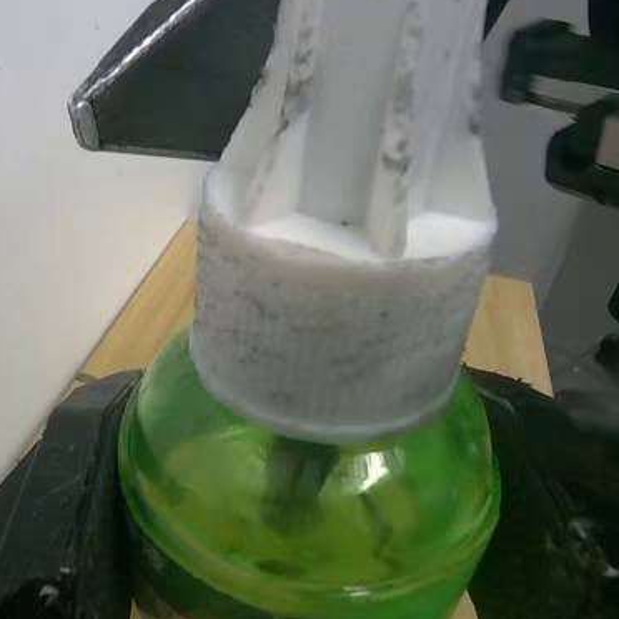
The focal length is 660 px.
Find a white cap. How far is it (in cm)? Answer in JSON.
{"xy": [350, 215], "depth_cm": 5.3}
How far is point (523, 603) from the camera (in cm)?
6.5
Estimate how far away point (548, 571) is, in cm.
6.2
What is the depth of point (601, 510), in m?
0.061
